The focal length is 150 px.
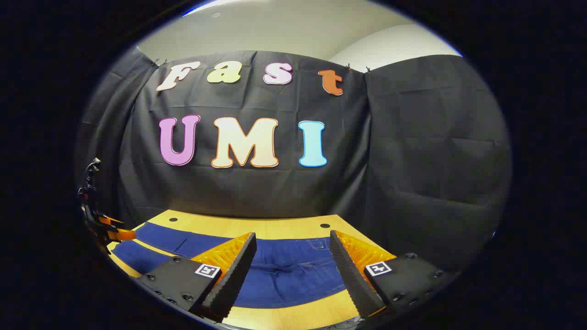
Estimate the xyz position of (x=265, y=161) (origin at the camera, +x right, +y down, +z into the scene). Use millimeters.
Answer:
(-143, -40, 726)

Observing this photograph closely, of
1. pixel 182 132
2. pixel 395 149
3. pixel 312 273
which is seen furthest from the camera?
pixel 395 149

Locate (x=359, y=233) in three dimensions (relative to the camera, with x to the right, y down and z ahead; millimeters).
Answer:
(310, 349, 587)

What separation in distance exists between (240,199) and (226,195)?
0.239ft

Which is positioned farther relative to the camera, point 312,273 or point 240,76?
point 240,76

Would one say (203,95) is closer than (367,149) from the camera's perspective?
Yes

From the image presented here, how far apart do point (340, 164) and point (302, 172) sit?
0.270 meters

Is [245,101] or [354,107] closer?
[245,101]

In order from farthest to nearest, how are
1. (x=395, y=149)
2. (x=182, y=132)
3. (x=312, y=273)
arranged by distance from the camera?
(x=395, y=149) > (x=182, y=132) > (x=312, y=273)

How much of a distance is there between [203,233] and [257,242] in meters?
0.255

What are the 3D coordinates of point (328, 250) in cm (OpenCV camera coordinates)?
(12.6, 34.8, 45.6)

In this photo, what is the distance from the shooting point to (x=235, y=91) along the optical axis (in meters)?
0.675

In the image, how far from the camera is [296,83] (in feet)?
2.612

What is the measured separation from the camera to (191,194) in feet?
2.048

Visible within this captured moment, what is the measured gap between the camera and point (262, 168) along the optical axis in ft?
2.391

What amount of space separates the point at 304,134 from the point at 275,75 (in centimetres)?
49.5

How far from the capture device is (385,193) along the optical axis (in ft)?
2.735

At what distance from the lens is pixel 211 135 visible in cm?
63.8

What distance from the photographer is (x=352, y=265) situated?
0.238 ft

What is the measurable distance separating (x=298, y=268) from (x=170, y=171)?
779 mm

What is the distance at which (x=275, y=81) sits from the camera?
29.61 inches

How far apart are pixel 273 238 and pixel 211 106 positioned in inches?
31.19

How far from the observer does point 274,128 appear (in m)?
0.745
